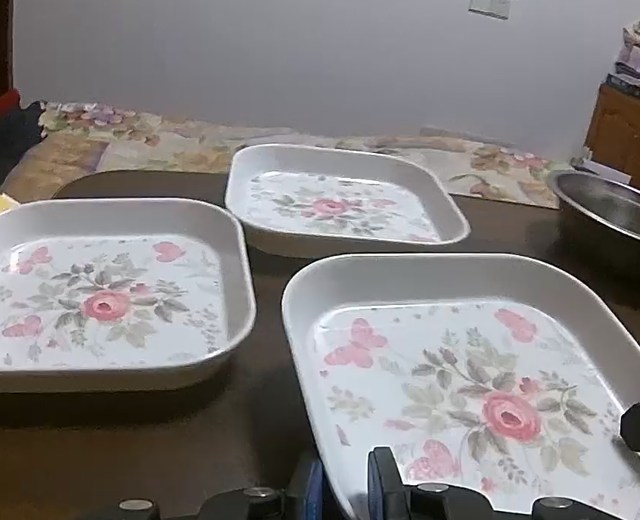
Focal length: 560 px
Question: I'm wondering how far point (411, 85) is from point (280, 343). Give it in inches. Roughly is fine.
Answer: From point (280, 343) to point (411, 85) it is 78 inches.

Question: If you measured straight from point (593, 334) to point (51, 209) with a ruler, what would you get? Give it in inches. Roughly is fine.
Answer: The straight-line distance between point (593, 334) and point (51, 209) is 11 inches.

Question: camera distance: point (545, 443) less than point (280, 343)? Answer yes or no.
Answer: yes

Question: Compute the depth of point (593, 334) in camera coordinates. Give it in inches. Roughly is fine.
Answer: The camera's distance to point (593, 334) comes out to 8 inches.

